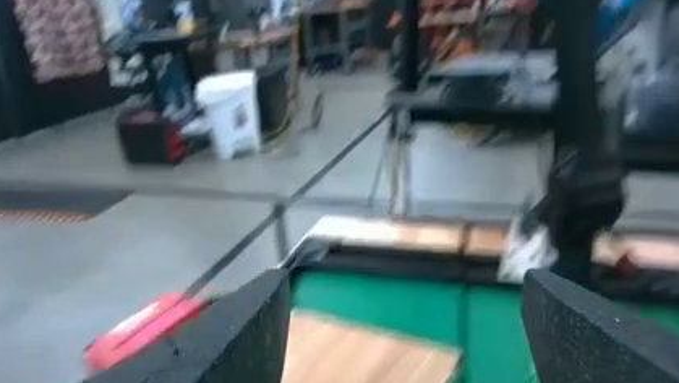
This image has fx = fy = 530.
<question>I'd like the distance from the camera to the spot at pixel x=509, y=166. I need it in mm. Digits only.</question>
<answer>3544</answer>
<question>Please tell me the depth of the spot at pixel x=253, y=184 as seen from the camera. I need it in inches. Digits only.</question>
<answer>144.2</answer>
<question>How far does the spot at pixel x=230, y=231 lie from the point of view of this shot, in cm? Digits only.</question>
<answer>300.0</answer>
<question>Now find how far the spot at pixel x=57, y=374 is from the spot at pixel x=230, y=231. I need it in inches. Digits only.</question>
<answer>47.5</answer>
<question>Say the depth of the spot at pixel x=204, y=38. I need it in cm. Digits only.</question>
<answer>435.6</answer>
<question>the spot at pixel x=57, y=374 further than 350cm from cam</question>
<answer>No</answer>
